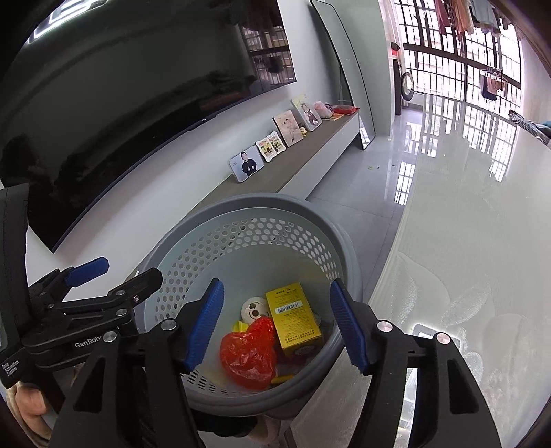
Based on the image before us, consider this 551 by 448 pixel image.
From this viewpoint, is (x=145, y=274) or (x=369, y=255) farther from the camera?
(x=369, y=255)

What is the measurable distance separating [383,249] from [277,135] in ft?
2.710

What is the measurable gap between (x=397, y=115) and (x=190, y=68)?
2866 mm

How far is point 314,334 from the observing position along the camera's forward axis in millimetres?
293

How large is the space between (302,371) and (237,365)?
0.485ft

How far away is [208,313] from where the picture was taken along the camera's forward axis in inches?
3.67

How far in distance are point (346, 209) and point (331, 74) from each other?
1.320 metres

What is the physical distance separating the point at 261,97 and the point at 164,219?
2.653 ft

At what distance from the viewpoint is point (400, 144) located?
5.620 feet

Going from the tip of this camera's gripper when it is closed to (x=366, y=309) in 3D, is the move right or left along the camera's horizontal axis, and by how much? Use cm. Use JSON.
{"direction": "right", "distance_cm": 4.1}

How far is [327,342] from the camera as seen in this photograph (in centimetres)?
14.0

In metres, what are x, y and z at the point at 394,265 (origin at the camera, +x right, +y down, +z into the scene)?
(0.094, 0.024, 0.148)

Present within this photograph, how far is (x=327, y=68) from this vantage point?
139.3cm

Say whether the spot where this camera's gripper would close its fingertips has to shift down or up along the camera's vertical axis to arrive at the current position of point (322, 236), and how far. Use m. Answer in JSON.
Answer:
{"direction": "up", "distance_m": 0.035}

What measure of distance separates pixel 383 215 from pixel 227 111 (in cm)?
103.4

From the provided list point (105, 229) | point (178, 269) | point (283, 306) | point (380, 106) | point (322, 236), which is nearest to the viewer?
point (322, 236)

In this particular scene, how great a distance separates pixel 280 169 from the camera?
96.7cm

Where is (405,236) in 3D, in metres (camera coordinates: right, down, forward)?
(0.115, 0.001, 0.163)

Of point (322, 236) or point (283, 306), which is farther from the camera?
point (283, 306)

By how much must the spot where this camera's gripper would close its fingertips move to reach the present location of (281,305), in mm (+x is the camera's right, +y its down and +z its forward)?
(8, 82, 216)

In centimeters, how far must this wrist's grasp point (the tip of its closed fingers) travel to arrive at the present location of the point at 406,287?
9.6

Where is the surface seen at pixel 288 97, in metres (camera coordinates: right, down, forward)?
(0.077, -0.876, 1.140)

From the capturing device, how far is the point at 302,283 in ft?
1.196

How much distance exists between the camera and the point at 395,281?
0.457 ft

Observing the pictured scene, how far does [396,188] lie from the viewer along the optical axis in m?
1.299

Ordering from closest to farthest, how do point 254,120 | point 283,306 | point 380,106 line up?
point 283,306, point 254,120, point 380,106

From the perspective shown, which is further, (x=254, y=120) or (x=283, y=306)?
(x=254, y=120)
